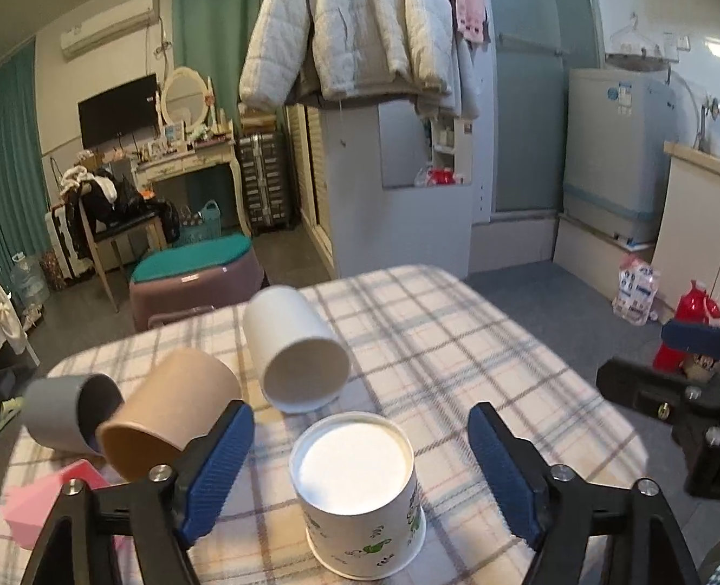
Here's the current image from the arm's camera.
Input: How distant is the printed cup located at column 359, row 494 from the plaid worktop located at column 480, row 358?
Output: about 21.2cm
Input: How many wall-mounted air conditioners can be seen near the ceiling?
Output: There is one air conditioner.
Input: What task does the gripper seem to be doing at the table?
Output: Picking up a cup
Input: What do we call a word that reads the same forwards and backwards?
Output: It is called a palindrome.
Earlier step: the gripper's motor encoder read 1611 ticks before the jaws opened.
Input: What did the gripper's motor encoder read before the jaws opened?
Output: 1611 ticks
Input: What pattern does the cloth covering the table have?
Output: Plaid checks
